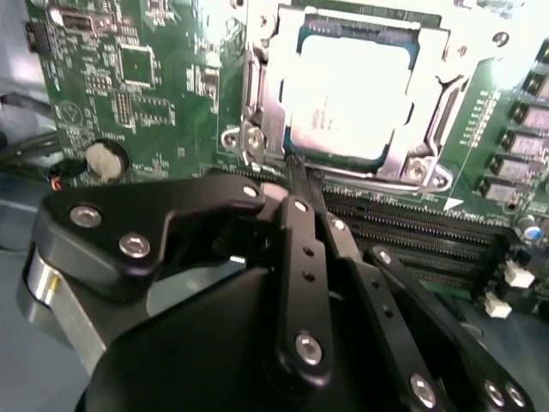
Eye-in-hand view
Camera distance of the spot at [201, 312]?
The distance between the camera and the spot at [201, 312] comes out to 6.8 centimetres.
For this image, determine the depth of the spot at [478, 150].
In camera coordinates, the spot at [478, 150] has a depth of 13.5 centimetres.
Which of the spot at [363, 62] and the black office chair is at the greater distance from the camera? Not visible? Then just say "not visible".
not visible
